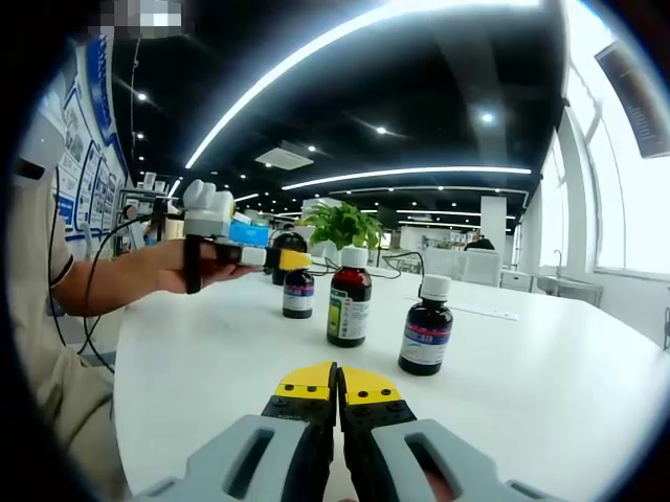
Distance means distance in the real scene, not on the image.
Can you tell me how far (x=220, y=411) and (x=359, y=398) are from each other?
11.3 centimetres

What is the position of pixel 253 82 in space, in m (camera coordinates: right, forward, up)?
(-1.174, 1.980, 2.260)

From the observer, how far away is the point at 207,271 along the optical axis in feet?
0.818

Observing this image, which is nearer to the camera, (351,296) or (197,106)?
(351,296)

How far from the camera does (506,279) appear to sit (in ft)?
7.311

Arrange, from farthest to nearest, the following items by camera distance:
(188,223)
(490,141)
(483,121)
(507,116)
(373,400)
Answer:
(490,141) > (483,121) > (507,116) > (188,223) > (373,400)

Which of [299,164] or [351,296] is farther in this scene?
[299,164]

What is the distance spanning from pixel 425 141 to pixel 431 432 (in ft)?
12.409

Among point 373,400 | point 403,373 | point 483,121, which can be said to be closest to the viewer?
point 373,400

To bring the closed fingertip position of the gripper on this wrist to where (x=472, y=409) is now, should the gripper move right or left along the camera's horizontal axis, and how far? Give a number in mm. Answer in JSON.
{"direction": "right", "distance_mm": 92}

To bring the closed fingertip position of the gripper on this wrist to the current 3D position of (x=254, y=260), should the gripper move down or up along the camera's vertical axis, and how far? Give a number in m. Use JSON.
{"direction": "up", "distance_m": 0.052}

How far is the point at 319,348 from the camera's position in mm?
236

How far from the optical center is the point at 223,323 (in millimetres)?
260

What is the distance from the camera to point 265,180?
5.265m

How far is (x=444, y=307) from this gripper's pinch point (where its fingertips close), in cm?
10.9

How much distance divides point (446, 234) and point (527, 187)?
2.354 m

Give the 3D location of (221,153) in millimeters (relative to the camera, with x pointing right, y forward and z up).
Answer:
(-2732, 3923, 2315)

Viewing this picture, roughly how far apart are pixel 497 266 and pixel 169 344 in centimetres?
127.1

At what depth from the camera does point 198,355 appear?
0.559ft

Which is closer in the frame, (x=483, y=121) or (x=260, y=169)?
(x=483, y=121)

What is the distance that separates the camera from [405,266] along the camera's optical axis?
4.364 m

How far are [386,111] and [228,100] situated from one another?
7.552 feet

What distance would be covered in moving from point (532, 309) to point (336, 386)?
25.68 inches

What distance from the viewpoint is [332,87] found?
2.164 meters

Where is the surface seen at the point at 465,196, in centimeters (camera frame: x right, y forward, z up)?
(289.6, 465.9, 150.5)

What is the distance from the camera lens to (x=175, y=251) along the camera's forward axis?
213mm

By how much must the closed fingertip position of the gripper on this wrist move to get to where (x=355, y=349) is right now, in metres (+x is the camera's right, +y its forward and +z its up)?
(0.000, 0.114, -0.051)
